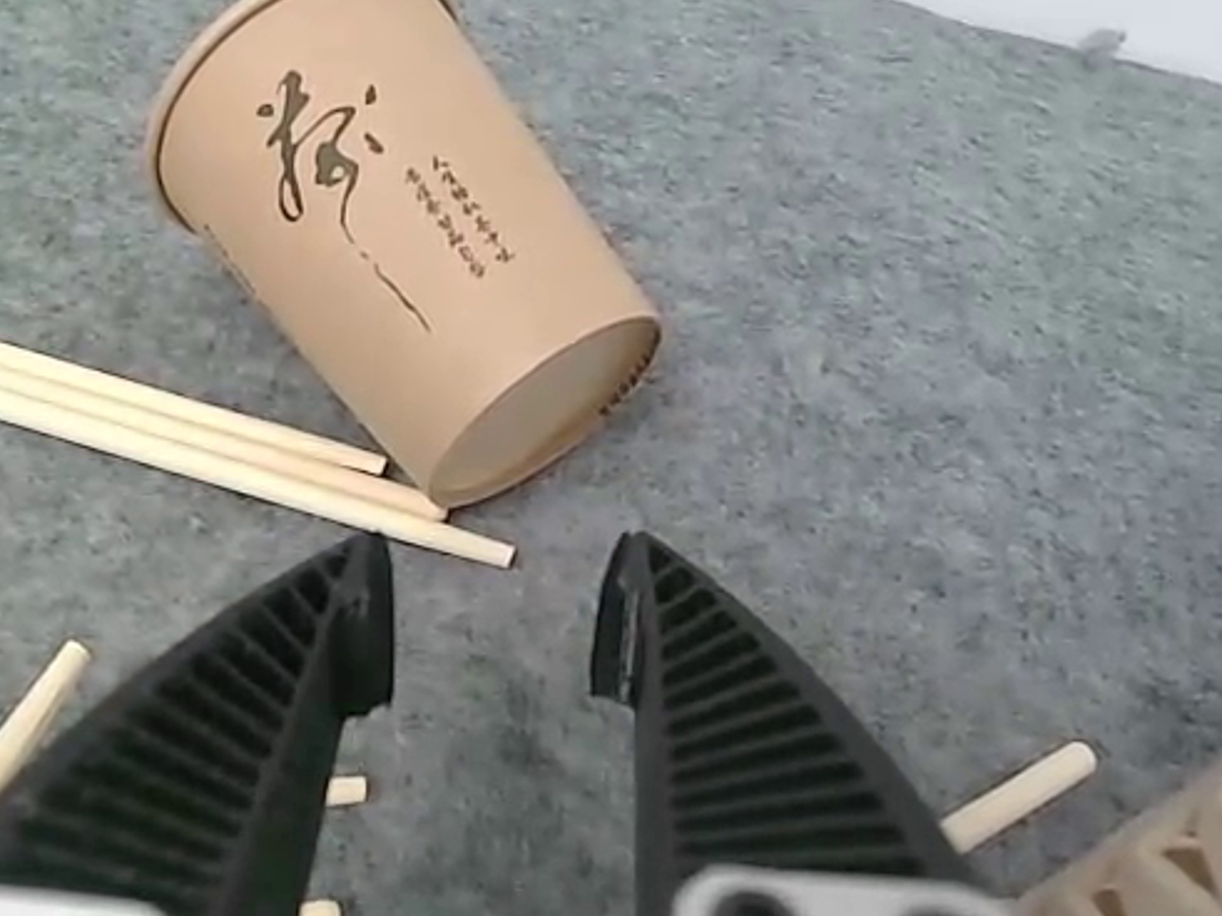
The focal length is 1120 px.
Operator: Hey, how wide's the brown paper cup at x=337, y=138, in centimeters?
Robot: approximately 5.9 centimeters
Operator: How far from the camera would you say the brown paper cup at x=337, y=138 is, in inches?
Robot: approximately 7.7 inches
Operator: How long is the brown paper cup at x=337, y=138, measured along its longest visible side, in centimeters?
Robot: approximately 10.3 centimeters
